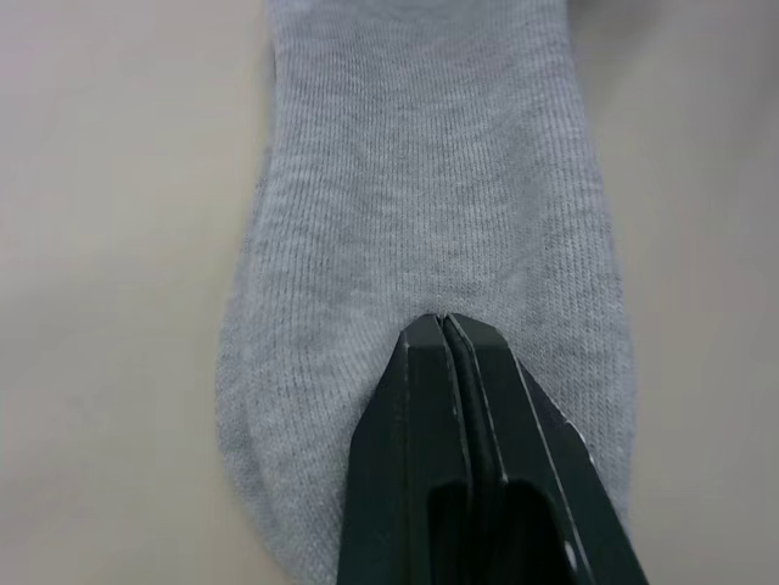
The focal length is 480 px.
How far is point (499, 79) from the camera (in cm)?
11.5
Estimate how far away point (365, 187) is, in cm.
10.7
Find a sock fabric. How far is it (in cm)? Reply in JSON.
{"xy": [431, 183], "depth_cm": 10.9}
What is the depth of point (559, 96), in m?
0.110
